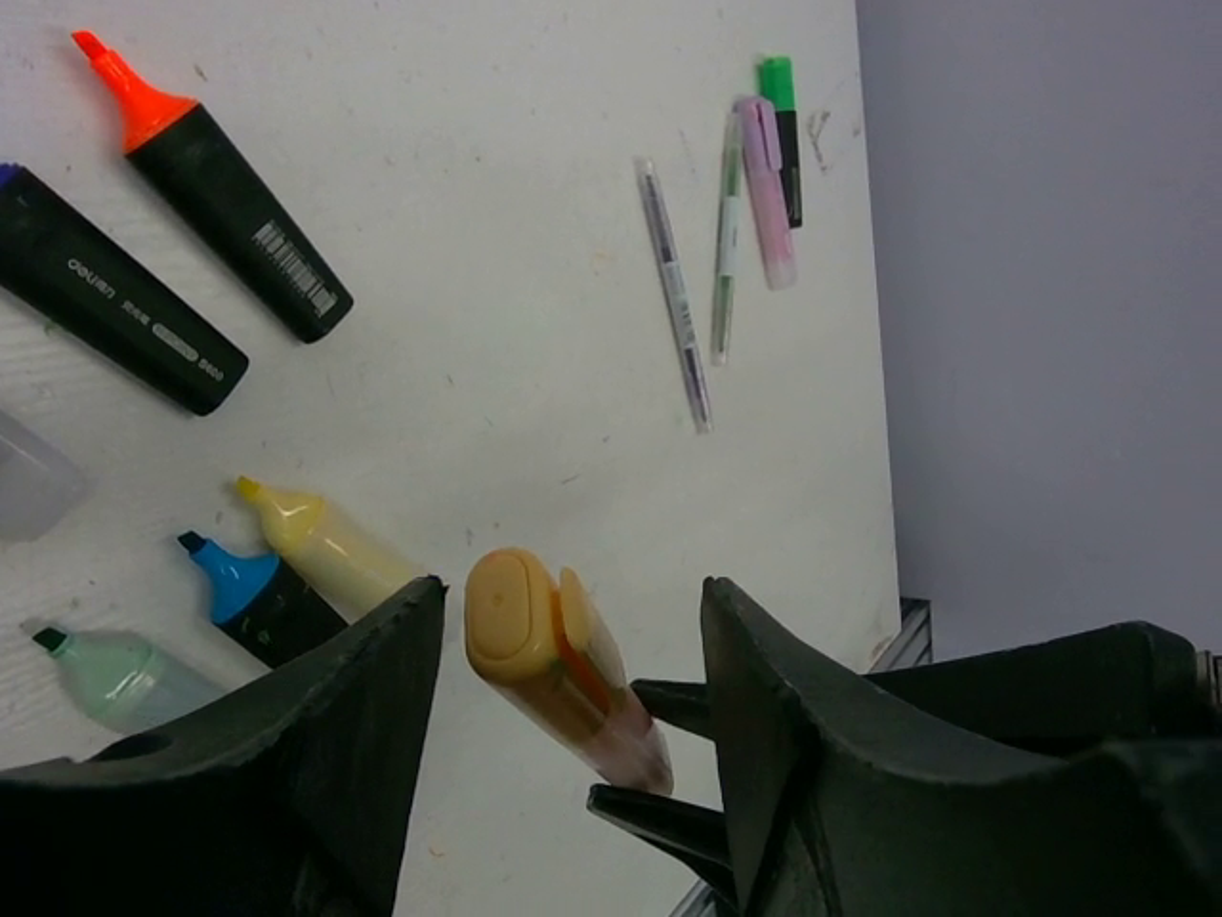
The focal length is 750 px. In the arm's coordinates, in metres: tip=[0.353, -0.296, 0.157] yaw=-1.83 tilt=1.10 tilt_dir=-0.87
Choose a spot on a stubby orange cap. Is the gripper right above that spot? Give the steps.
Stubby orange cap: pixel (512, 616)
Spot straight below the gripper: (274, 532)
Gap right in the picture ≈ -0.029 m (as if seen from straight overhead; perspective puts the point's pixel right of the landing spot)
Gap up in the picture ≈ 0.002 m
Picture right, in the arm's axes = (cos(yaw), sin(yaw)) = (cos(-1.83), sin(-1.83)) = (-0.256, -0.967)
Picture up, in the arm's axes = (-sin(yaw), cos(yaw)) = (0.967, -0.256)
Move = gap right · picture right + gap up · picture up = -0.029 · (-0.256, -0.967) + 0.002 · (0.967, -0.256) = (0.009, 0.028) m
Target = tip + move = (0.353, -0.296) + (0.009, 0.028) = (0.362, -0.268) m
Distance to move = √(0.009² + 0.028²) = 0.029 m
Lined up (within 0.02 m)? 0.029 ≥ 0.02, so no
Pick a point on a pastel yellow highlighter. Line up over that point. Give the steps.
Pastel yellow highlighter: pixel (325, 545)
Spot straight below the gripper: (274, 532)
Gap right in the picture ≈ 0.016 m
Gap up in the picture ≈ -0.005 m
Picture right, in the arm's axes = (cos(yaw), sin(yaw)) = (cos(-1.83), sin(-1.83)) = (-0.256, -0.967)
Picture up, in the arm's axes = (-sin(yaw), cos(yaw)) = (0.967, -0.256)
Move = gap right · picture right + gap up · picture up = 0.016 · (-0.256, -0.967) + (-0.005) · (0.967, -0.256) = (-0.009, -0.014) m
Target = tip + move = (0.353, -0.296) + (-0.009, -0.014) = (0.344, -0.310) m
Distance to move = √((-0.009)² + (-0.014)²) = 0.017 m
Lined up before moving (within 0.02 m)? 0.017 < 0.02, so yes
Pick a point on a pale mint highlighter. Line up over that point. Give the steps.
Pale mint highlighter: pixel (105, 669)
Spot straight below the gripper: (274, 532)
Gap right in the picture ≈ -0.048 m
Gap up in the picture ≈ -0.033 m
Picture right, in the arm's axes = (cos(yaw), sin(yaw)) = (cos(-1.83), sin(-1.83)) = (-0.256, -0.967)
Picture up, in the arm's axes = (-sin(yaw), cos(yaw)) = (0.967, -0.256)
Move = gap right · picture right + gap up · picture up = -0.048 · (-0.256, -0.967) + (-0.033) · (0.967, -0.256) = (-0.020, 0.055) m
Target = tip + move = (0.353, -0.296) + (-0.020, 0.055) = (0.333, -0.241) m
Distance to move = √((-0.020)² + 0.055²) = 0.059 m
Lined up before moving (within 0.02 m)? 0.059 ≥ 0.02, so no
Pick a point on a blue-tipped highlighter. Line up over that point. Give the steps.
Blue-tipped highlighter: pixel (249, 589)
Spot straight below the gripper: (274, 532)
Gap right in the picture ≈ -0.010 m
Gap up in the picture ≈ -0.016 m
Picture right, in the arm's axes = (cos(yaw), sin(yaw)) = (cos(-1.83), sin(-1.83)) = (-0.256, -0.967)
Picture up, in the arm's axes = (-sin(yaw), cos(yaw)) = (0.967, -0.256)
Move = gap right · picture right + gap up · picture up = -0.010 · (-0.256, -0.967) + (-0.016) · (0.967, -0.256) = (-0.013, 0.014) m
Target = tip + move = (0.353, -0.296) + (-0.013, 0.014) = (0.340, -0.282) m
Distance to move = √((-0.013)² + 0.014²) = 0.019 m
Lined up before moving (within 0.02 m)? 0.019 < 0.02, so yes
